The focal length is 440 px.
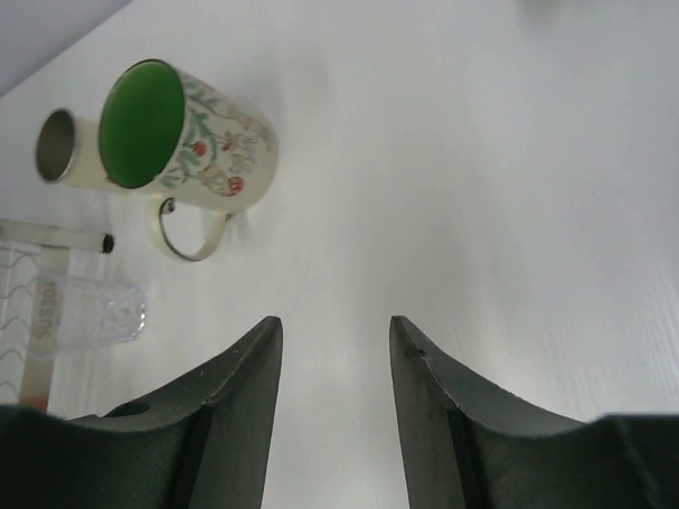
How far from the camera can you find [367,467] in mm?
334

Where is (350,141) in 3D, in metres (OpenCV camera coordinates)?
(0.009, -0.095, 0.371)

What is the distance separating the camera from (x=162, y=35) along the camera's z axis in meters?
0.507

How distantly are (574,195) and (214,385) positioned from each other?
0.274 metres

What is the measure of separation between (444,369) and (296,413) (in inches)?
11.86

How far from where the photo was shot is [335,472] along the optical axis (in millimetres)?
347

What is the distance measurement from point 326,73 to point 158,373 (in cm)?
34.3

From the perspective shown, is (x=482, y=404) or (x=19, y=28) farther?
(x=19, y=28)

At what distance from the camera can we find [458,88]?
0.329 metres

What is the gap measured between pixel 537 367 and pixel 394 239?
0.445ft

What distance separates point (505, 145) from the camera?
1.012 feet

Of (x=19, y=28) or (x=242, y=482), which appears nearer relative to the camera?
(x=242, y=482)

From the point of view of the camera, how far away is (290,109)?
0.405 meters

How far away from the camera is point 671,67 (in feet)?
0.869

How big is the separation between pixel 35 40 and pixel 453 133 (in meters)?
0.588

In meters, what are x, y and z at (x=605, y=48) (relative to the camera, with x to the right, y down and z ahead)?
(0.174, -0.135, 0.283)

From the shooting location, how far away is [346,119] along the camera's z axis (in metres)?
0.375

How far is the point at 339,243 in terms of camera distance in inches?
14.40

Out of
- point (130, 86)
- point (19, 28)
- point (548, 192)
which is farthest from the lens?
point (19, 28)

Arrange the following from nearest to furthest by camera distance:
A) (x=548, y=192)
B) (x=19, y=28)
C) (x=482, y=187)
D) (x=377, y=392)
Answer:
(x=548, y=192)
(x=482, y=187)
(x=377, y=392)
(x=19, y=28)

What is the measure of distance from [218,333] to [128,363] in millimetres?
140

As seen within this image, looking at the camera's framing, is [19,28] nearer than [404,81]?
No

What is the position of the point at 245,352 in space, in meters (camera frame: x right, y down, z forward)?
(-0.022, 0.024, 0.104)
